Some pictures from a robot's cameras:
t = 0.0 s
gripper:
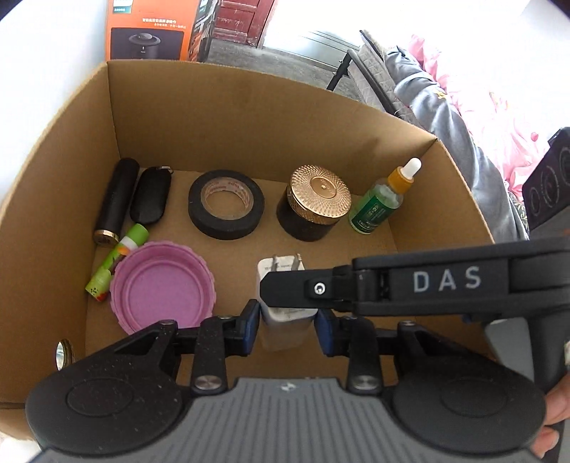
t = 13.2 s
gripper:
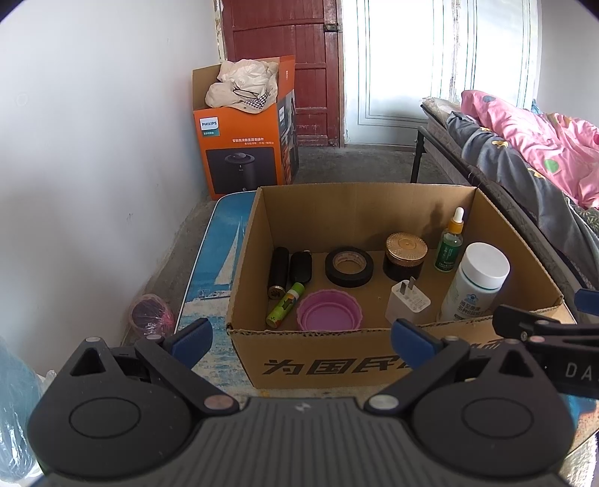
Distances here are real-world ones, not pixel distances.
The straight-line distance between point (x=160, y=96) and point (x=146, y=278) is 32 in.
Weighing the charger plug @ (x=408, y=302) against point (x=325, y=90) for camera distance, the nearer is the charger plug @ (x=408, y=302).
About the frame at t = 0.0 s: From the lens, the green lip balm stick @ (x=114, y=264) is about 6 in away.
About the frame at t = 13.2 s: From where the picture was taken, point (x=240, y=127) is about 46 in away.
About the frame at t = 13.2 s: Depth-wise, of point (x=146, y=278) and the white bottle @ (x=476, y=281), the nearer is the white bottle @ (x=476, y=281).
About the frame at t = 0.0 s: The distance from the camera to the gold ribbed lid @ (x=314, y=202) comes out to 8 in.
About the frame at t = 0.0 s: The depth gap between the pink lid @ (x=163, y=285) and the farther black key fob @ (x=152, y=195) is 1 in.
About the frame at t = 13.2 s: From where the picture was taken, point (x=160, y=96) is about 39 in away.
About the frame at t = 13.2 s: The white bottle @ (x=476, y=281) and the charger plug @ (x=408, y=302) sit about 3 in from each other.
